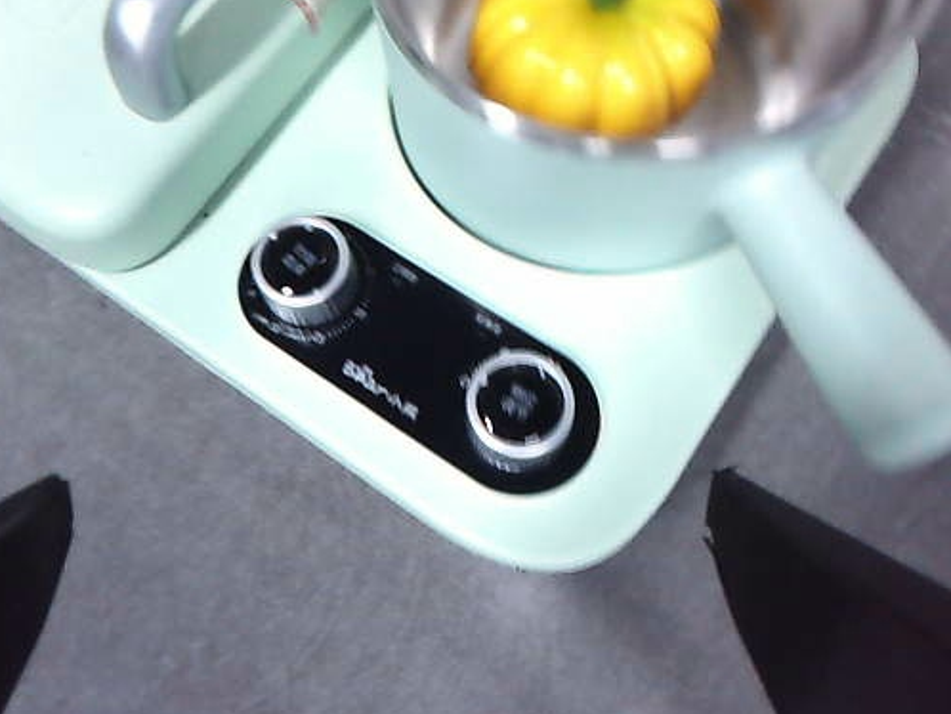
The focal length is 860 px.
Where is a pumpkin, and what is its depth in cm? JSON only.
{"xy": [596, 25], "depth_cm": 26.3}
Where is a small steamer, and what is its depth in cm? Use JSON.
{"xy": [564, 193], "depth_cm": 24.1}
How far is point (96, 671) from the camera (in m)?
0.313
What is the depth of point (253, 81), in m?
0.298
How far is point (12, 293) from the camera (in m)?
0.370
